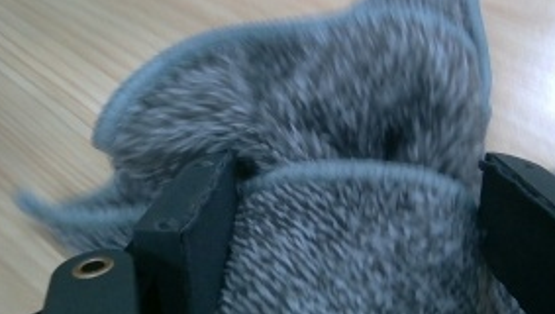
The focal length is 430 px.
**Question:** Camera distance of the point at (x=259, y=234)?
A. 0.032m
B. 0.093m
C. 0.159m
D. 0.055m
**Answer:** B

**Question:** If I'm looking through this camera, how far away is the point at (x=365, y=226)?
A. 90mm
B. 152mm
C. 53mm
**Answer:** A

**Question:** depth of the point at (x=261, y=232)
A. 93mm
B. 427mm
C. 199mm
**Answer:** A

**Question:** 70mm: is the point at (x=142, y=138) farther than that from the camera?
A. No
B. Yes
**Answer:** B

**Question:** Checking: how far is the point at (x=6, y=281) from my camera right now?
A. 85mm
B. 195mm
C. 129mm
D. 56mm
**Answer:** C

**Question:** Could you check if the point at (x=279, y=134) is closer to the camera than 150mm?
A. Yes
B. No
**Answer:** A

